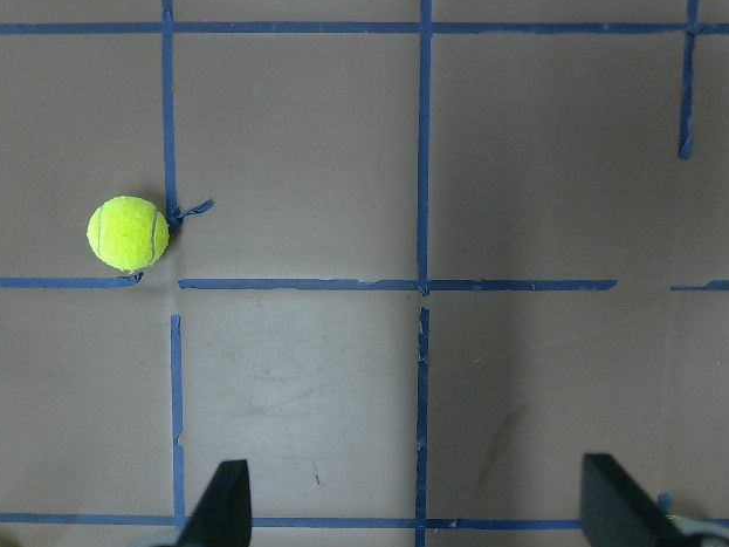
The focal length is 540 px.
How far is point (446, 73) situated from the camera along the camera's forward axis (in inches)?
19.77

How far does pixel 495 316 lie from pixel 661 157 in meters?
0.22

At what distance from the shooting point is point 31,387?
21.15 inches

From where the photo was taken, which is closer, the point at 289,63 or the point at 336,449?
the point at 289,63

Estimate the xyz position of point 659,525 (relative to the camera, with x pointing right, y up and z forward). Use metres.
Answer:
(0.060, -0.052, 0.110)

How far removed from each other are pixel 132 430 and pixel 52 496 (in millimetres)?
110

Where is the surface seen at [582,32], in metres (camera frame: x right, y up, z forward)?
(0.201, 0.223, 0.496)

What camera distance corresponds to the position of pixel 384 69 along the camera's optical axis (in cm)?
50.3

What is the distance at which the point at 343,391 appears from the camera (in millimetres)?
532

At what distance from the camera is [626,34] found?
0.50 m

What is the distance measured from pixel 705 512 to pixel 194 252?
567 millimetres

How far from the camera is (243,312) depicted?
20.72 inches

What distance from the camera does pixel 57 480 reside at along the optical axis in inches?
21.49

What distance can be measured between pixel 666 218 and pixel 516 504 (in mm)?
315

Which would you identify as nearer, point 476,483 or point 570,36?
point 570,36

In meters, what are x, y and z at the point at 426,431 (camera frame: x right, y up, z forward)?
(0.061, -0.156, 0.533)

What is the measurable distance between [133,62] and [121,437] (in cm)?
36.2

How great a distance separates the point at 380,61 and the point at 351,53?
2.8 cm

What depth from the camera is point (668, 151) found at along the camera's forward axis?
50.5 cm

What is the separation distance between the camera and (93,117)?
20.17 inches

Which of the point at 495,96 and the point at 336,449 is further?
the point at 336,449
